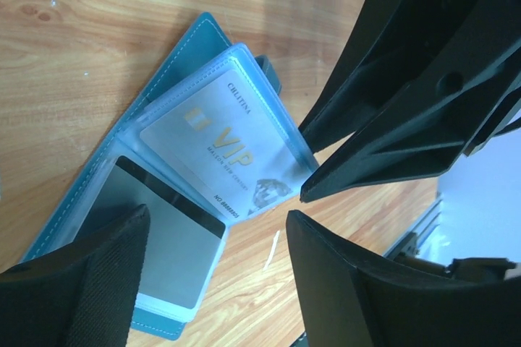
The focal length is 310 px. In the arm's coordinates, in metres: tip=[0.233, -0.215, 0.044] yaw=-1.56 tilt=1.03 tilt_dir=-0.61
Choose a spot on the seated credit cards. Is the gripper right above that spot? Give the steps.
Seated credit cards: pixel (226, 155)
Going straight down, the gripper lands at: (185, 207)
Gap right in the image ≈ 0.009 m
Gap up in the image ≈ 0.028 m
Image right, in the arm's axes = (cos(yaw), sin(yaw)) = (cos(-1.56), sin(-1.56)) = (0.011, -1.000)
Image up, in the arm's axes = (-sin(yaw), cos(yaw)) = (1.000, 0.011)
Move = gap right * image right + gap up * image up = 0.009 * (0.011, -1.000) + 0.028 * (1.000, 0.011) = (0.028, -0.009) m
Goal = tip + move = (0.233, -0.215) + (0.028, -0.009) = (0.261, -0.224) m
Distance to move = sqrt(0.028^2 + (-0.009)^2) = 0.029 m
Lined up (within 0.02 m)? 0.029 >= 0.02, so no
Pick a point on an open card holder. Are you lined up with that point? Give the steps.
Open card holder: pixel (124, 155)
Going straight down, the gripper lands at: (185, 207)
Gap right in the image ≈ -0.034 m
Gap up in the image ≈ 0.028 m
Image right, in the arm's axes = (cos(yaw), sin(yaw)) = (cos(-1.56), sin(-1.56)) = (0.011, -1.000)
Image up, in the arm's axes = (-sin(yaw), cos(yaw)) = (1.000, 0.011)
Move = gap right * image right + gap up * image up = -0.034 * (0.011, -1.000) + 0.028 * (1.000, 0.011) = (0.028, 0.034) m
Goal = tip + move = (0.233, -0.215) + (0.028, 0.034) = (0.261, -0.181) m
Distance to move = sqrt(0.028^2 + 0.034^2) = 0.044 m
Lined up (within 0.02 m)? 0.044 >= 0.02, so no
